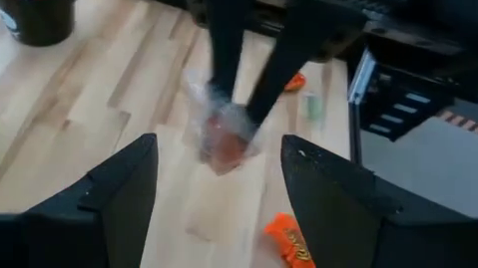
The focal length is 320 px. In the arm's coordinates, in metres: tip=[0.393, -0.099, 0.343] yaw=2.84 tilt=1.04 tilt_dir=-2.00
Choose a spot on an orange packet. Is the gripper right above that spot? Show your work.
Orange packet: at (282, 229)
Going straight down, the gripper lands: below the image
Error right in the image ≈ 0.179 m
Error up in the image ≈ 0.071 m
Image right, in the arm's axes = (cos(yaw), sin(yaw)) = (cos(2.84), sin(2.84)) = (-0.955, 0.297)
Image up, in the arm's axes = (-sin(yaw), cos(yaw)) = (-0.297, -0.955)
Move = error right · image right + error up · image up = 0.179 · (-0.955, 0.297) + 0.071 · (-0.297, -0.955) = (-0.192, -0.015) m
Goal = tip + move = (0.393, -0.099) + (-0.192, -0.015) = (0.201, -0.114) m
Length of the move = √((-0.192)² + (-0.015)²) = 0.193 m
Lined up (within 0.02 m)? 0.193 ≥ 0.02, so no
